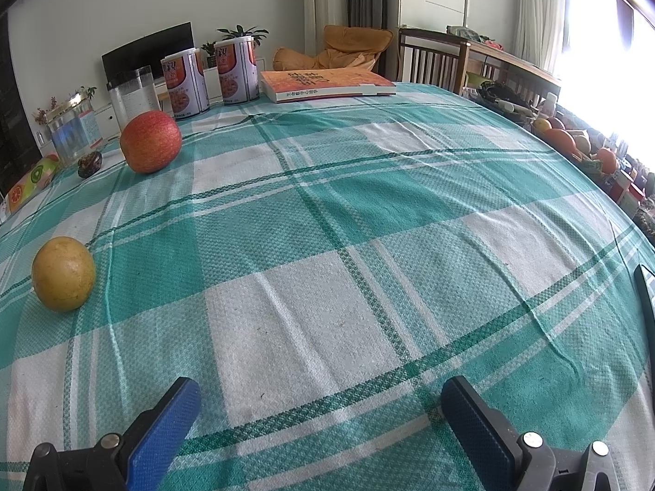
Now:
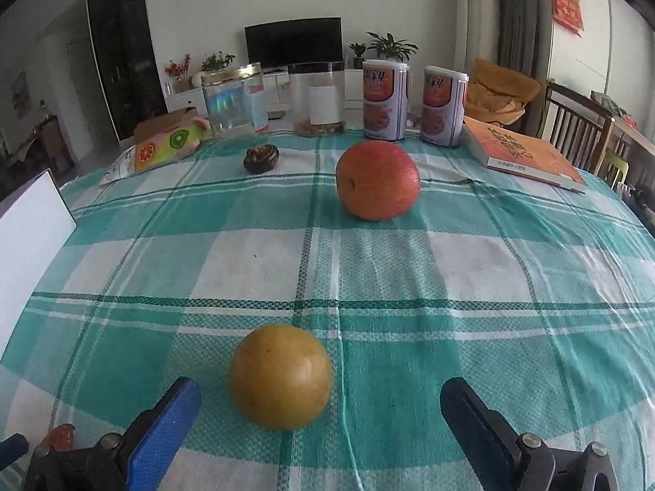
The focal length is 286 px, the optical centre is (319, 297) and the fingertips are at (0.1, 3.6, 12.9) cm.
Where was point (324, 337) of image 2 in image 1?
[101, 250]
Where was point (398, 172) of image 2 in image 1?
[152, 127]
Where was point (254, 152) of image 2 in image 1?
[82, 161]
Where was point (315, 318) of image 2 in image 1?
[98, 242]
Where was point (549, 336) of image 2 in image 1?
[298, 187]
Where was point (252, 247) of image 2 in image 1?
[74, 223]
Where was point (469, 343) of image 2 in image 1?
[206, 216]
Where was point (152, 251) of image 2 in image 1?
[20, 256]
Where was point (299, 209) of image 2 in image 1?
[108, 187]
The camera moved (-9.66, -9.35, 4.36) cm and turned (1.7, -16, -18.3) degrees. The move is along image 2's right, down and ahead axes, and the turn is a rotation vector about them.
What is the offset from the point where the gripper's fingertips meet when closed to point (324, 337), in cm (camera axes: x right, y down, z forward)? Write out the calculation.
Match in image 1: (101, 250)
Lens distortion: too large to triangulate
Estimated depth: about 16.2 cm
Right of the camera = (x - centre x) * depth / focal length = (324 - 319) * 16.2 / 286 = 0.3 cm
Down from the camera = (y - centre y) * depth / focal length = (337 - 297) * 16.2 / 286 = 2.3 cm
Offset = (right, down, depth) - fingertips = (0.3, 2.3, 16.2) - (0.1, 3.6, 12.9) = (0.2, -1.3, 3.3) cm
Between the fingers? no
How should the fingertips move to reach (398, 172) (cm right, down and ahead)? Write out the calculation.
Match in image 1: (152, 127)
Lens distortion: too large to triangulate
Estimated depth: about 18.8 cm
Right of the camera: about 5.8 cm
Down from the camera: about -9.1 cm
Offset = (right, down, depth) - fingertips = (5.8, -9.1, 18.8) - (0.1, 3.6, 12.9) = (5.7, -12.7, 5.9) cm
Between the fingers? no
